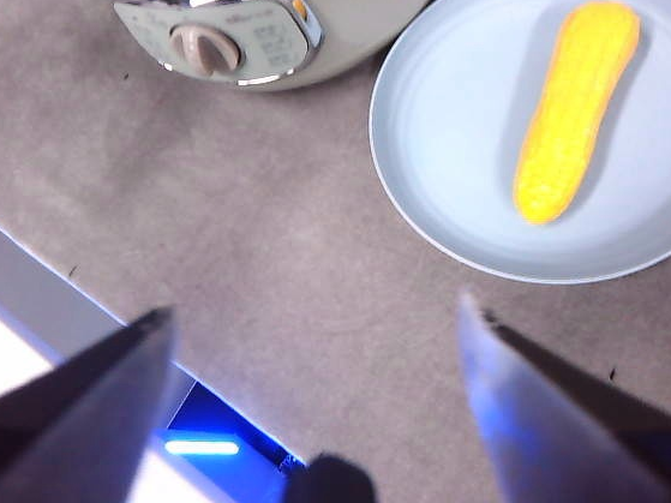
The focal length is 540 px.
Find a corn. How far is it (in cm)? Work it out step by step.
Pixel: (575, 107)
Edge pixels: (525, 220), (612, 1)
Apparent span = sqrt((612 - 525)**2 + (220 - 1)**2) = 236 px
Real span ~ 13.1 cm
Distance = focal length * real span / apparent span = 540 * 13.1 / 236 = 30.0 cm
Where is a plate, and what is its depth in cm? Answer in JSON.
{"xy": [456, 166], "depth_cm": 33.1}
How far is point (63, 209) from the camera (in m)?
0.41
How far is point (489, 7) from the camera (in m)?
0.35
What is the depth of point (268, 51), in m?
0.30
